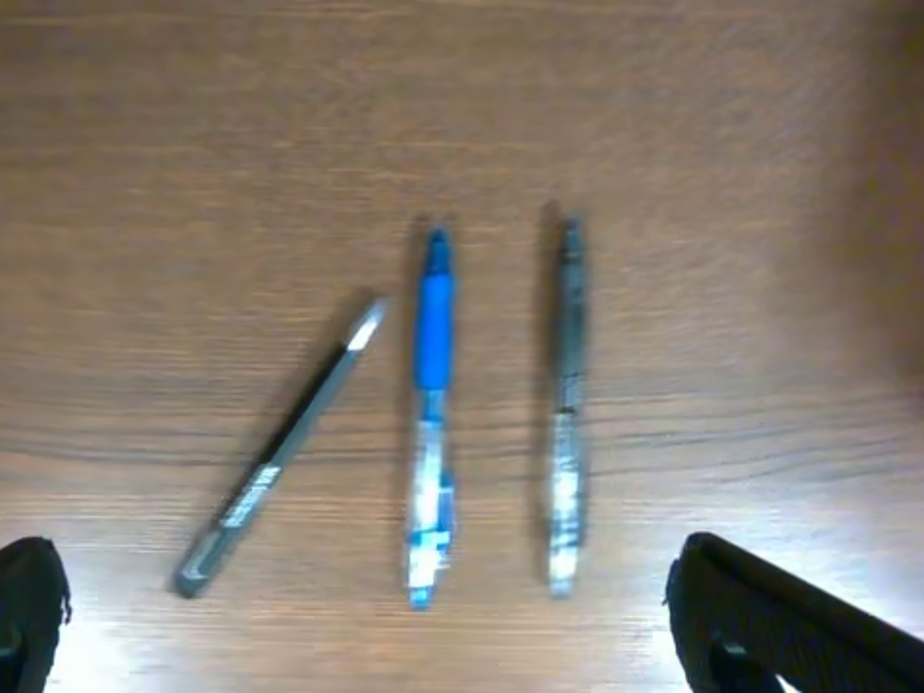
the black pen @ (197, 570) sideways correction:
Left by 2.7 in
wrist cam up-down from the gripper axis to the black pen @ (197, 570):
Down by 4.5 in
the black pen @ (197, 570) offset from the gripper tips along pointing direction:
4.3 in
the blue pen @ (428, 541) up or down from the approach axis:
Down
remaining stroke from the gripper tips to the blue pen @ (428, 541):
4.3 in
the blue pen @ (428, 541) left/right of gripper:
Right
